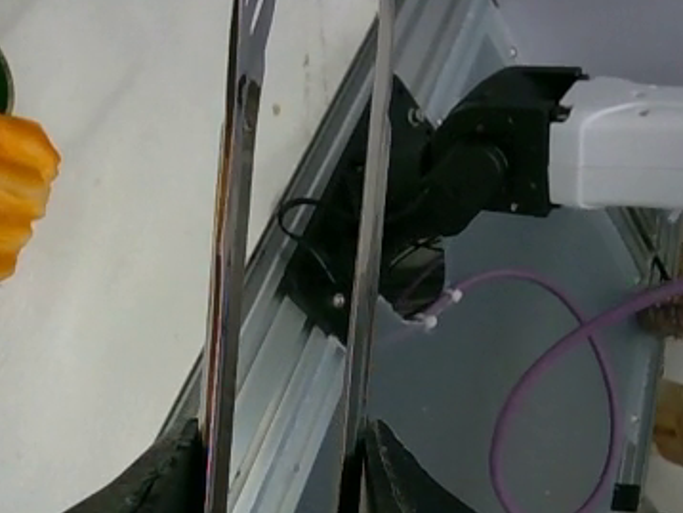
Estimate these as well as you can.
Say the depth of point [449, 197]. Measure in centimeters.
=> From the lens, point [449, 197] is about 42 cm away.
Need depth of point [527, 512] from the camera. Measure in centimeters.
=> In camera coordinates, point [527, 512] has a depth of 63 cm.
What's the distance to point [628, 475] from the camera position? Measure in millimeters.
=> Point [628, 475] sits 807 mm from the camera.
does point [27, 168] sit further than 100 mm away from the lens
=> Yes.
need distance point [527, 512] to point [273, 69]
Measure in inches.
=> The distance from point [527, 512] to point [273, 69] is 17 in.
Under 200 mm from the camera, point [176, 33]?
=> No.
